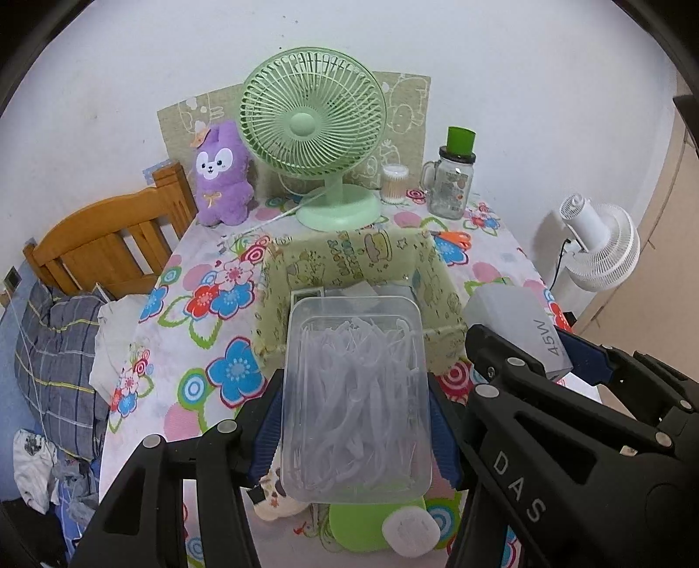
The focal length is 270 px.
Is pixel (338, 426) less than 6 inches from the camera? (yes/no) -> Yes.
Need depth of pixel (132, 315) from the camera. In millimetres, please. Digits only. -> 427
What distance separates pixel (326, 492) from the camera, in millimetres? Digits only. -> 79
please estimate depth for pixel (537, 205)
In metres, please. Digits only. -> 0.632
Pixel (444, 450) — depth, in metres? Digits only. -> 0.071
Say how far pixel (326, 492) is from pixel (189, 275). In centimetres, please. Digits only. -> 45.4
